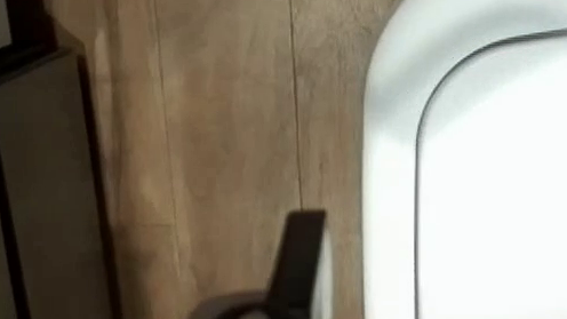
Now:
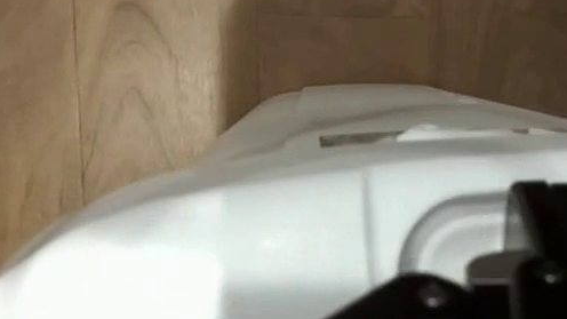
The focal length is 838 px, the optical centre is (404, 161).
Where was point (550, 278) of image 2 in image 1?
on the gripper
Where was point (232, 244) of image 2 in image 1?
out of view
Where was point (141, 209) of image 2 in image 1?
out of view
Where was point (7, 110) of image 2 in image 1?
out of view
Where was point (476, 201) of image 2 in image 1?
out of view
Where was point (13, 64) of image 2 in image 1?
out of view
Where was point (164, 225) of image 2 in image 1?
out of view
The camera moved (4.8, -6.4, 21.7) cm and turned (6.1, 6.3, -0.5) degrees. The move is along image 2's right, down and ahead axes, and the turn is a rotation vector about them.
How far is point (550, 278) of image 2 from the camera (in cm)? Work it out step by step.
Match in image 1: it moves with the camera, so can't triangulate
Depth by eye ≈ 12.7 cm
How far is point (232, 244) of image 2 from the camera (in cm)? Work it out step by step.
Match in image 1: out of view, so can't triangulate
Depth by eye ≈ 17.1 cm
